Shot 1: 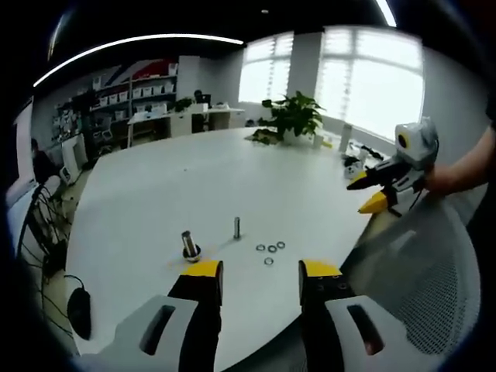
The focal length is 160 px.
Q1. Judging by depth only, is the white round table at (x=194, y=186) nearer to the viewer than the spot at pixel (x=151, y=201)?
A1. no

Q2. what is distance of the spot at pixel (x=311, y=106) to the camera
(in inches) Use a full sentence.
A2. The z-distance from the camera to the spot at pixel (x=311, y=106) is 35.5 inches.

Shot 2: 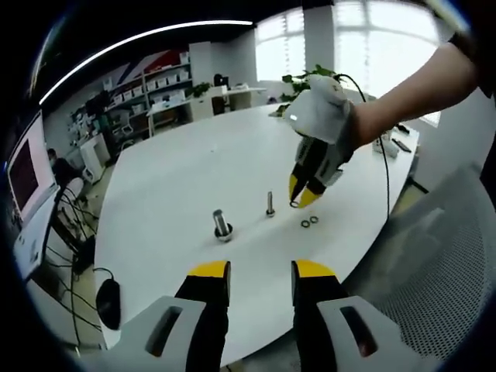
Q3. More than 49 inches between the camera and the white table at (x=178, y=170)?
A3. no

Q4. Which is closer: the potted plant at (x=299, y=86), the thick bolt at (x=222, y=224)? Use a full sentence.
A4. Of the potted plant at (x=299, y=86) and the thick bolt at (x=222, y=224), the shallower in depth is the thick bolt.

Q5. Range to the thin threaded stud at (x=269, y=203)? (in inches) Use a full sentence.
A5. Seen from the camera, the thin threaded stud at (x=269, y=203) lies at a depth of 12.7 inches.

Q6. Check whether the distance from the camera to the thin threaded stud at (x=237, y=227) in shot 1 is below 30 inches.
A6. yes

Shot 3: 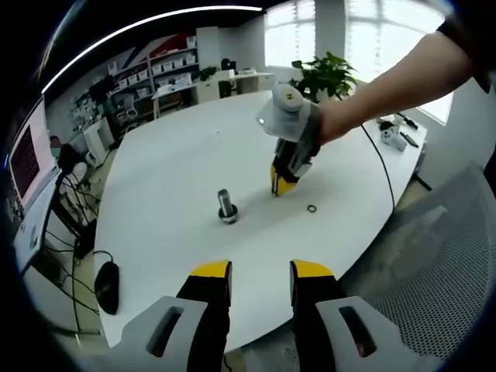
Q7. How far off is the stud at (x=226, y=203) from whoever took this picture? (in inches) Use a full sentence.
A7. Seen from the camera, the stud at (x=226, y=203) lies at a depth of 10.6 inches.

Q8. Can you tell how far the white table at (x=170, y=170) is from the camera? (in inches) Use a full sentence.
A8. In this image, the depth of the white table at (x=170, y=170) is roughly 16.7 inches.

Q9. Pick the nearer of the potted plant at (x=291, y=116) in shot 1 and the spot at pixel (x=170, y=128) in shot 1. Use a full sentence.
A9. Measured from the camera, the closer of the potted plant at (x=291, y=116) in shot 1 and the spot at pixel (x=170, y=128) in shot 1 is the potted plant at (x=291, y=116) in shot 1.

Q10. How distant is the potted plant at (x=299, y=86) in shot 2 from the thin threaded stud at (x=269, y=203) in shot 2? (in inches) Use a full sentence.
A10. Going straight from the thin threaded stud at (x=269, y=203) in shot 2 to the potted plant at (x=299, y=86) in shot 2 covers 34.7 inches.

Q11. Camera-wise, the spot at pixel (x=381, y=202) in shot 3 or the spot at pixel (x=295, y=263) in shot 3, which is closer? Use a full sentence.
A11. Of the spot at pixel (x=295, y=263) in shot 3 and the spot at pixel (x=381, y=202) in shot 3, the one nearer the lens is the spot at pixel (x=295, y=263) in shot 3.

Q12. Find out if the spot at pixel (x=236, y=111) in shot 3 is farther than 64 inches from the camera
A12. no

